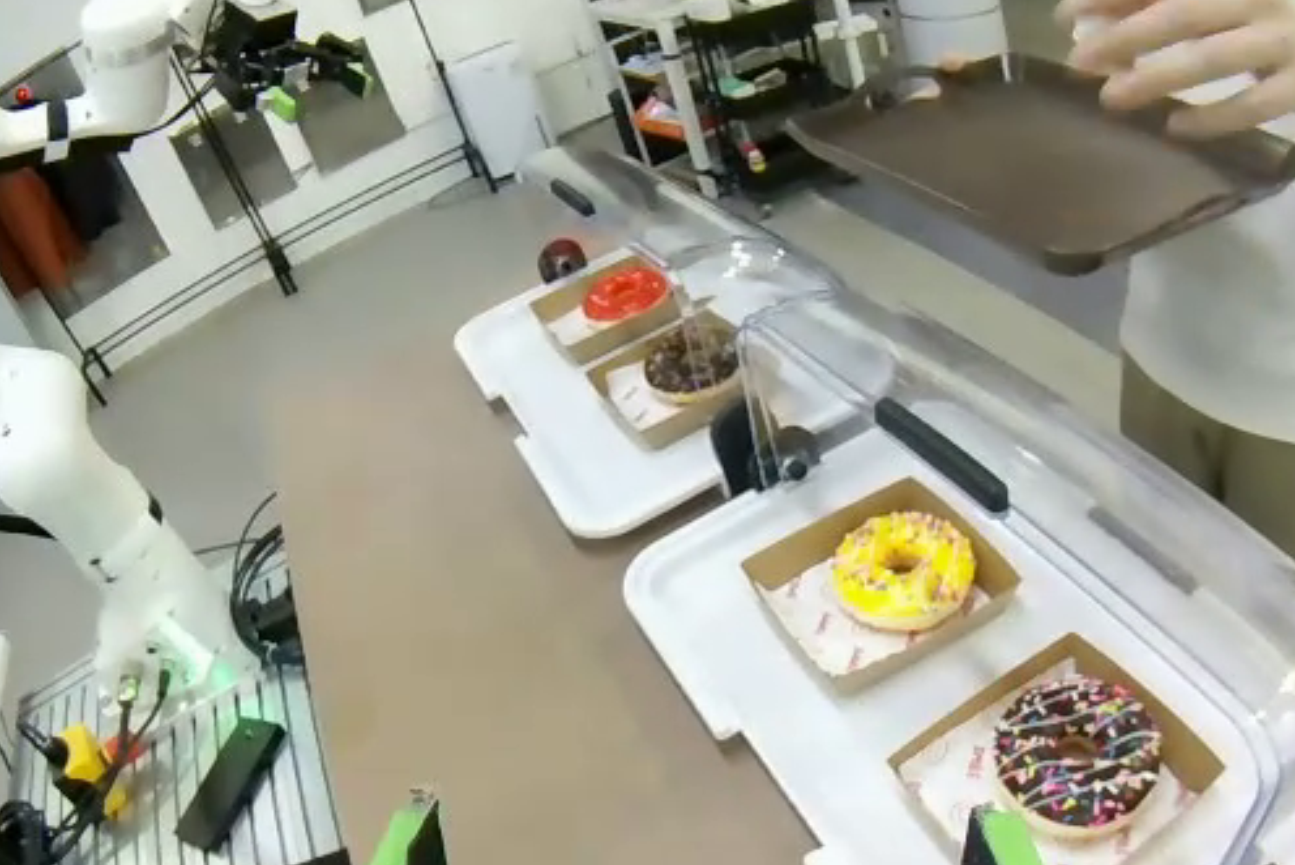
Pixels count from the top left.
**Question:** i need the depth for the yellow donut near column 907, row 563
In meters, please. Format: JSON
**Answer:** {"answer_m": 0.620}

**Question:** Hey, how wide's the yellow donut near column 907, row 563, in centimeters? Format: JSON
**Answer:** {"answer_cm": 9.2}

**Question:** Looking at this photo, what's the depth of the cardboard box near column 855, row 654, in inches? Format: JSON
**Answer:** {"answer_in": 23.2}

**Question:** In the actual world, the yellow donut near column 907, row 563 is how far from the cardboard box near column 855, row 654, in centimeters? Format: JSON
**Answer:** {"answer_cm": 7.8}

